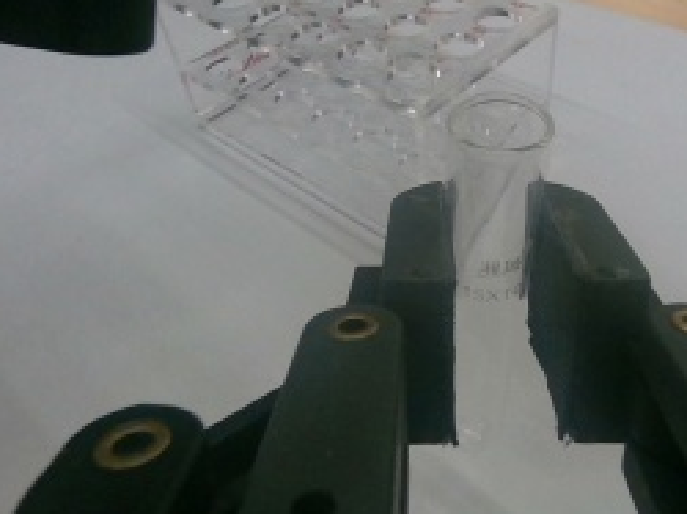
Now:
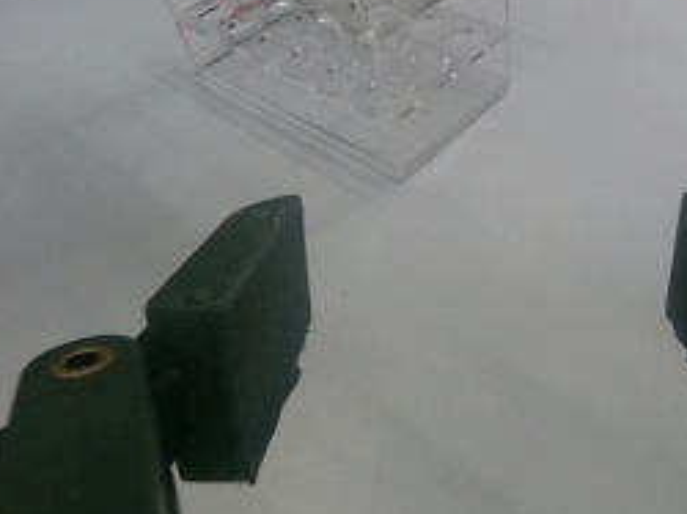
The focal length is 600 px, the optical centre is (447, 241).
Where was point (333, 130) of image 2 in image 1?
[354, 202]
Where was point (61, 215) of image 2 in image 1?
[44, 294]
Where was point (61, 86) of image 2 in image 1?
[49, 137]
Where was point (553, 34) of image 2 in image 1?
[587, 96]
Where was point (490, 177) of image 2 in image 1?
hidden
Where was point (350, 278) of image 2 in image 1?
hidden
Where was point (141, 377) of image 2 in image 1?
on the gripper
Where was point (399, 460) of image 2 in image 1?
out of view
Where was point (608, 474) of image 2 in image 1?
out of view
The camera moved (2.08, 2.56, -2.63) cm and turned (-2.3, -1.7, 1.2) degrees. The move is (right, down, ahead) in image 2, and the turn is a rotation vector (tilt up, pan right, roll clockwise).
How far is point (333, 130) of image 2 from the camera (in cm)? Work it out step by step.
Match in image 1: (354, 202)
Lens distortion: small
With the camera's turn undone = (354, 202) rotated by (2.3, 1.7, -1.2) degrees = (371, 180)
Shift in y = 180 - 130 = 50 px
Pixels from centre = 180 - 241 = -61 px
Depth = (focal length * move down - pixels from centre * move ahead) / shift = (600 * 2.56 - (-61) * (-2.63)) / 50 = (1536 - 160.43) / 50 = 1375.57 / 50 = 27.5 cm
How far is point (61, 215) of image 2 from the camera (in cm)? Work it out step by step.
Match in image 1: (44, 294)
Lens distortion: small
With the camera's turn undone = (44, 294) rotated by (2.3, 1.7, -1.2) degrees = (71, 277)
Shift in y = 277 - 215 = 62 px
Pixels from centre = 277 - 241 = 36 px
Depth = (focal length * move down - pixels from centre * move ahead) / shift = (600 * 2.56 - 36 * (-2.63)) / 62 = (1536 - (-94.68)) / 62 = 1630.68 / 62 = 26.3 cm
